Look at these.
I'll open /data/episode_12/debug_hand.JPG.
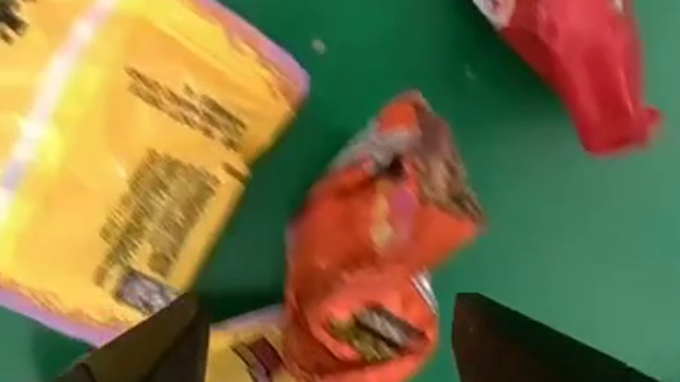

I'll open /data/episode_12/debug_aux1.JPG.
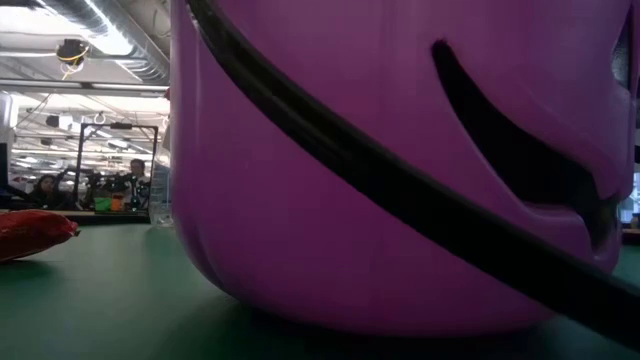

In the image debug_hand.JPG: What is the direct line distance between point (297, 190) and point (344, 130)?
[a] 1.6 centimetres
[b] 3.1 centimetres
[a] 1.6 centimetres
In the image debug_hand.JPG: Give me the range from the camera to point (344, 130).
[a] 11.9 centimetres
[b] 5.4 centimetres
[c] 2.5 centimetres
[a] 11.9 centimetres
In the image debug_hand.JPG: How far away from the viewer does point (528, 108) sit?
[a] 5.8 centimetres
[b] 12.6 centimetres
[b] 12.6 centimetres
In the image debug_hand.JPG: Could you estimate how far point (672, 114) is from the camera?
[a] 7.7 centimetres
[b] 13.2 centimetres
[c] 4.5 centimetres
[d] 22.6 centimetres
[b] 13.2 centimetres
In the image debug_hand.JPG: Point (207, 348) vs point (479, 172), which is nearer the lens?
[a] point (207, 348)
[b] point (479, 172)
[a] point (207, 348)
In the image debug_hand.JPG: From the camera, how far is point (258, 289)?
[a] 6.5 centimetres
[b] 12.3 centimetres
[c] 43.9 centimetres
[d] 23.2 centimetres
[b] 12.3 centimetres
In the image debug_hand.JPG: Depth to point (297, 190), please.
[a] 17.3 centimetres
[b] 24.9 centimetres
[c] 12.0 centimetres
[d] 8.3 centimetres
[c] 12.0 centimetres
